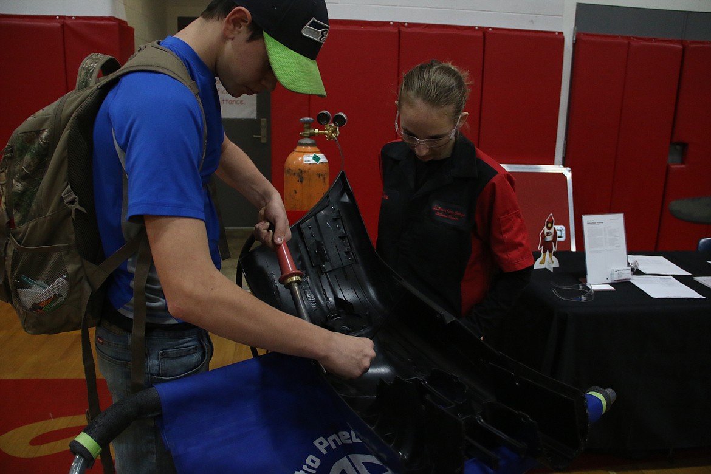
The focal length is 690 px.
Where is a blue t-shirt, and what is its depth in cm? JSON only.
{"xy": [155, 164], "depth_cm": 124.8}
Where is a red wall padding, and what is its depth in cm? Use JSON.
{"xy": [623, 129], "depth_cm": 408.7}
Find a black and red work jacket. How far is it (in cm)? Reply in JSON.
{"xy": [451, 226], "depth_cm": 199.8}
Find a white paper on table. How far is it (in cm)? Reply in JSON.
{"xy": [664, 287], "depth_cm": 254.1}
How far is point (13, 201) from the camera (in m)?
1.401
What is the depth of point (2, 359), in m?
3.055
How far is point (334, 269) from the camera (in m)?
1.818
